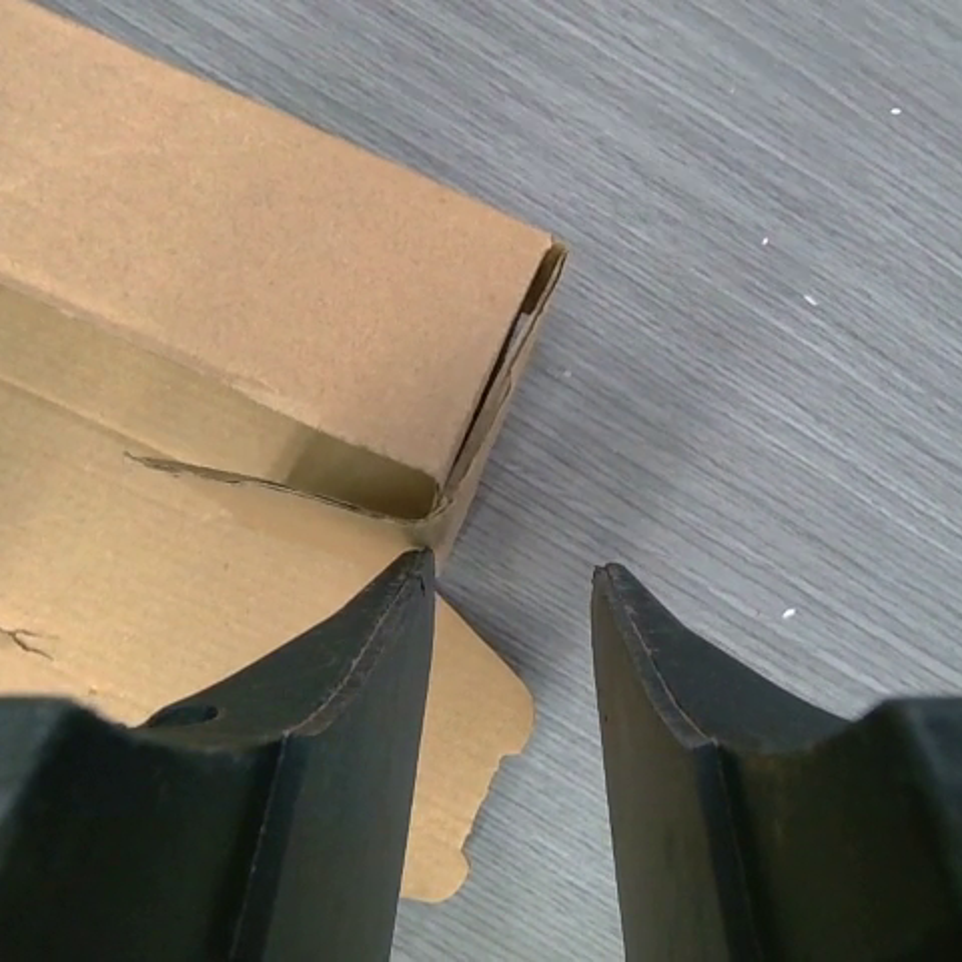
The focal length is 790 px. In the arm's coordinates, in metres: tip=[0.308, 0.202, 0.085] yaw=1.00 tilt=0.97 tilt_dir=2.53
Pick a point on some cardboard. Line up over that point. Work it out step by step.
Cardboard: at (203, 351)
Where the gripper would land: (500, 567)
Error right in the picture ≈ -0.048 m
Error up in the picture ≈ 0.034 m
Picture right, in the arm's axes = (cos(yaw), sin(yaw)) = (cos(1.00), sin(1.00)) = (0.540, 0.841)
Picture up, in the arm's axes = (-sin(yaw), cos(yaw)) = (-0.841, 0.540)
Move = error right · picture right + error up · picture up = -0.048 · (0.540, 0.841) + 0.034 · (-0.841, 0.540) = (-0.055, -0.022) m
New position = tip + move = (0.308, 0.202) + (-0.055, -0.022) = (0.253, 0.180) m
Distance to move = √((-0.055)² + (-0.022)²) = 0.059 m
Already lined up (within 0.02 m)? 0.059 ≥ 0.02, so no
